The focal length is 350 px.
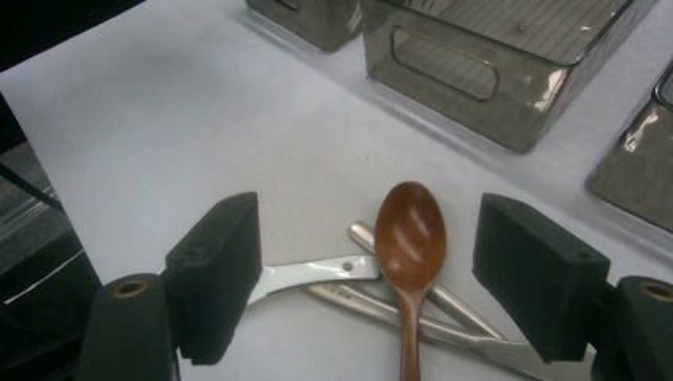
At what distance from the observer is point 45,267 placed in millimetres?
380

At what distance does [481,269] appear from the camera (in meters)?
0.101

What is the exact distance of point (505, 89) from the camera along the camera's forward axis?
0.688 feet

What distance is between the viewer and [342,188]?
24.8 cm

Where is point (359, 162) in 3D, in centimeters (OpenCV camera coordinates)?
(1.7, -2.1, 25.8)

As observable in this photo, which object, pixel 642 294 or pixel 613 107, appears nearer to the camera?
pixel 642 294

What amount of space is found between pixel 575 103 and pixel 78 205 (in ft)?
1.298

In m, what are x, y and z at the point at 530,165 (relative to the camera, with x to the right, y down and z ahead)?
(0.134, -0.017, 0.236)

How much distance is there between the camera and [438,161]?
0.249m

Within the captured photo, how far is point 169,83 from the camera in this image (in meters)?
0.344

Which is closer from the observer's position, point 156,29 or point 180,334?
point 180,334

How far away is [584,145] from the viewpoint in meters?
0.239

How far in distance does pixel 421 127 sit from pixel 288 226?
0.127 metres

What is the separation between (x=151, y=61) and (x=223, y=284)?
0.379 meters

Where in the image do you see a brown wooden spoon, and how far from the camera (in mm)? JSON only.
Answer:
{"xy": [410, 242], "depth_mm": 194}

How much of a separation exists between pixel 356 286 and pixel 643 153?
16.7 centimetres

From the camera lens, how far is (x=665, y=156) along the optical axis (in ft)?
0.556

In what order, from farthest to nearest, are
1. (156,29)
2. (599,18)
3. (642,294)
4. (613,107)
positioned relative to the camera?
1. (156,29)
2. (599,18)
3. (613,107)
4. (642,294)
